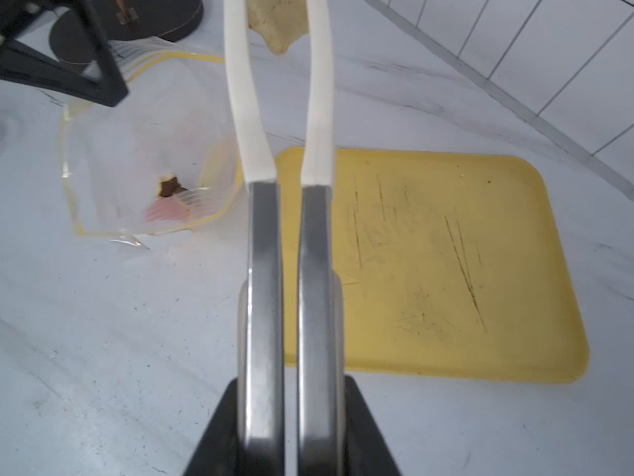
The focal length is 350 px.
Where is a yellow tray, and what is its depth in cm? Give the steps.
Position in the image: (448, 253)
Endpoints: (456, 376), (466, 154)
Size in pixels = sqrt((466 - 456)**2 + (376 - 154)**2) = 222 px
Real size ~ 22.9 cm
Depth = focal length * real size / size in pixels = 350 * 22.9 / 222 = 36.1 cm
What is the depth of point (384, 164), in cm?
41.1
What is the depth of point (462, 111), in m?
0.450
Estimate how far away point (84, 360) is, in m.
0.323
